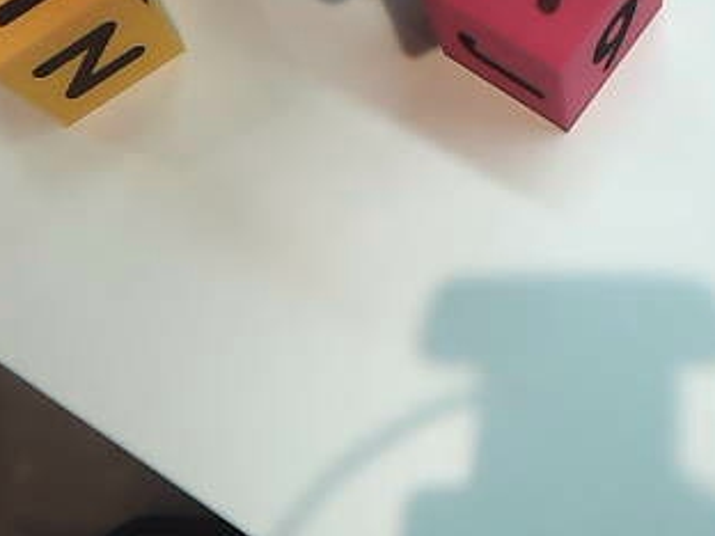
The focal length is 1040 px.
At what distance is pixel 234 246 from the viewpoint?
0.34m

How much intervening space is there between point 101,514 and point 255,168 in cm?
89.8

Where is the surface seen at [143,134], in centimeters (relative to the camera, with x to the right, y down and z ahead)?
(-7.3, -4.6, 36.1)

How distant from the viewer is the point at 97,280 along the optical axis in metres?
0.35

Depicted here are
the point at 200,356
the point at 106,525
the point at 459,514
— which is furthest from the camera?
the point at 106,525

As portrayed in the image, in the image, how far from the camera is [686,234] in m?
0.31

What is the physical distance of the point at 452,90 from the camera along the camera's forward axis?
338mm

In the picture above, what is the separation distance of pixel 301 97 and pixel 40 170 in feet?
0.32

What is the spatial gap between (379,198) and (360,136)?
0.02 meters

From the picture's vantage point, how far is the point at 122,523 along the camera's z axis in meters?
1.13

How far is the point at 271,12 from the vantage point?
1.177 ft

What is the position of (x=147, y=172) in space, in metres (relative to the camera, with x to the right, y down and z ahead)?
(-0.071, -0.032, 0.358)

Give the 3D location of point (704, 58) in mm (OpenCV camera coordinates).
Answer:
(108, -65, 321)

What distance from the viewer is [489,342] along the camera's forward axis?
1.048 feet

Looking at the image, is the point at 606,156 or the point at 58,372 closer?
the point at 606,156

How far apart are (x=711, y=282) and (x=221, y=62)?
17.7cm

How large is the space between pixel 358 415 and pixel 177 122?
0.12 meters

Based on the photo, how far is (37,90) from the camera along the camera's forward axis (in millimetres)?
341

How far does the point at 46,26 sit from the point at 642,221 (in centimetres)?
19.0

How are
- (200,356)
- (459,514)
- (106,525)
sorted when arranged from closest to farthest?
(459,514) < (200,356) < (106,525)

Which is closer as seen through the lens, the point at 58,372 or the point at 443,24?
the point at 443,24

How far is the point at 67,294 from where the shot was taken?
1.168ft
